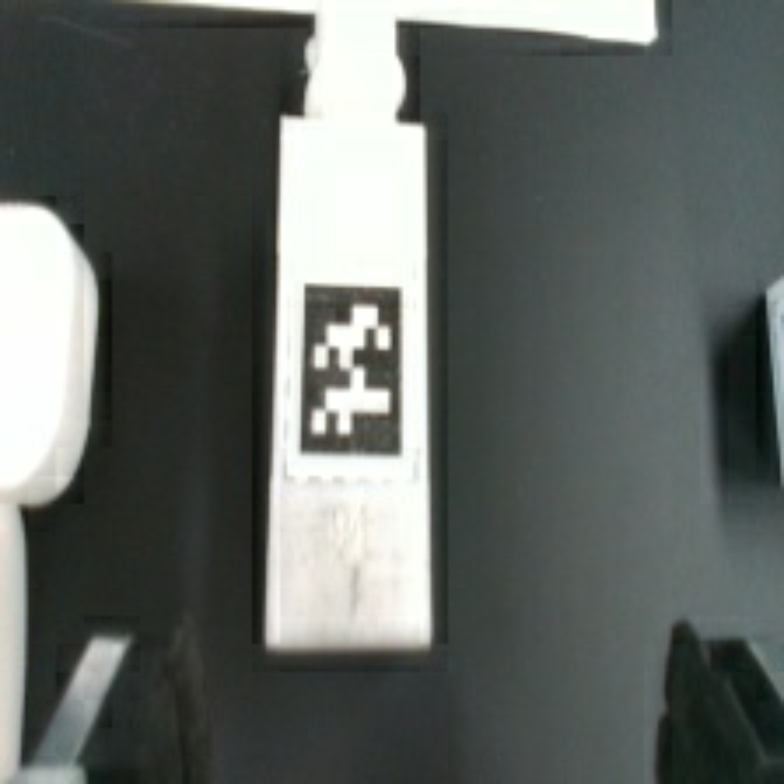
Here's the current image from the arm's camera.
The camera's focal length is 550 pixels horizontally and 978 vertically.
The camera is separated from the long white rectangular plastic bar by 106 millimetres.
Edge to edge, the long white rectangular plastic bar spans 31 millimetres.
